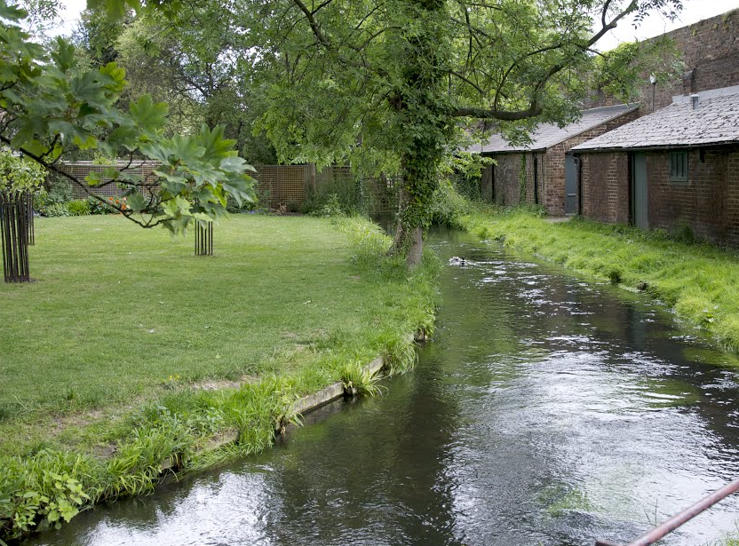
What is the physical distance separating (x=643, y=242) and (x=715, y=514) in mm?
14300

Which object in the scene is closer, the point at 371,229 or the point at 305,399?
the point at 305,399

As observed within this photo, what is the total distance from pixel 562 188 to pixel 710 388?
68.3ft

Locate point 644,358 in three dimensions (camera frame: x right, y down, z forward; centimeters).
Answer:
(351, 109, 993)

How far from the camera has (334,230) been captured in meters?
24.8

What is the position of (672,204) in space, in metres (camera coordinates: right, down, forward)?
(7.71, -1.74, 19.74)

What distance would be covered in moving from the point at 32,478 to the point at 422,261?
39.0 ft

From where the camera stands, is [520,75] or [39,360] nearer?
[39,360]

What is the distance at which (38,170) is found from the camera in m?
14.9

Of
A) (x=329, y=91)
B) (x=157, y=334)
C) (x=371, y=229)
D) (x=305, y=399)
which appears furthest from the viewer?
(x=371, y=229)

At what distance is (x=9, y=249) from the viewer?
12.9 metres

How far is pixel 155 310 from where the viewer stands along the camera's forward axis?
1093cm

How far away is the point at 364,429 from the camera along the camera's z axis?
7550 millimetres

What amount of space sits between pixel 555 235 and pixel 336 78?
34.6ft

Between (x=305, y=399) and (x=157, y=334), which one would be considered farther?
(x=157, y=334)

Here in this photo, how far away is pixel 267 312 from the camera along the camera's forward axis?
1092 cm

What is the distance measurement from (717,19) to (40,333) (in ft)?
67.7

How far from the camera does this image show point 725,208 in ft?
56.4

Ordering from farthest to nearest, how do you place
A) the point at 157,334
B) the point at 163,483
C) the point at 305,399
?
the point at 157,334 → the point at 305,399 → the point at 163,483

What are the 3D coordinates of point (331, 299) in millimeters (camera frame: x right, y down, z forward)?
(-594, 419, 12289)

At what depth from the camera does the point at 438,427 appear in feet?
24.8

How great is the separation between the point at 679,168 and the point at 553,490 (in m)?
15.3

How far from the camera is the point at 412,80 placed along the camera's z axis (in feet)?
46.3
